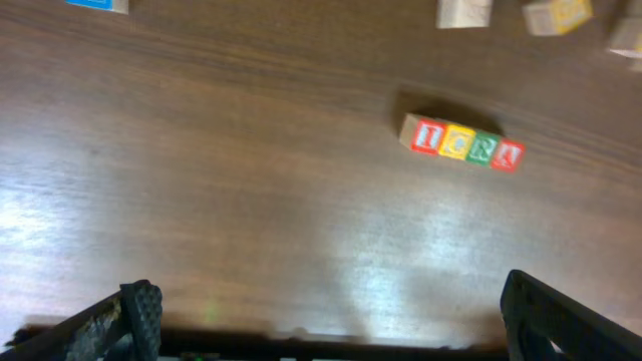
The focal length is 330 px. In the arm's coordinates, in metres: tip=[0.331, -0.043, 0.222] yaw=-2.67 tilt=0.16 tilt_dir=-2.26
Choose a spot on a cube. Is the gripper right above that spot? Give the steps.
Cube: at (554, 15)
Going straight down, the gripper lands at: (285, 122)
Gap right in the image ≈ 0.232 m
Gap up in the image ≈ 0.095 m
Image right, in the arm's axes = (cos(yaw), sin(yaw)) = (cos(-2.67), sin(-2.67)) = (-0.891, -0.454)
Image up, in the arm's axes = (-sin(yaw), cos(yaw)) = (0.454, -0.891)
Move = gap right × image right + gap up × image up = 0.232 × (-0.891, -0.454) + 0.095 × (0.454, -0.891) = (-0.164, -0.190) m
Target = tip + move = (0.331, -0.043) + (-0.164, -0.190) = (0.167, -0.233) m
Distance to move = √((-0.164)² + (-0.190)²) = 0.251 m
Lined up (within 0.02 m)? 0.251 ≥ 0.02, so no
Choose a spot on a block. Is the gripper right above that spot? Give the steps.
Block: at (459, 134)
Going straight down, the gripper lands at: (285, 122)
Gap right in the image ≈ 0.165 m
Gap up in the image ≈ -0.010 m
Image right, in the arm's axes = (cos(yaw), sin(yaw)) = (cos(-2.67), sin(-2.67)) = (-0.891, -0.454)
Image up, in the arm's axes = (-sin(yaw), cos(yaw)) = (0.454, -0.891)
Move = gap right × image right + gap up × image up = 0.165 × (-0.891, -0.454) + (-0.010) × (0.454, -0.891) = (-0.152, -0.066) m
Target = tip + move = (0.331, -0.043) + (-0.152, -0.066) = (0.179, -0.109) m
Distance to move = √((-0.152)² + (-0.066)²) = 0.166 m
Lined up (within 0.02 m)? 0.166 ≥ 0.02, so no
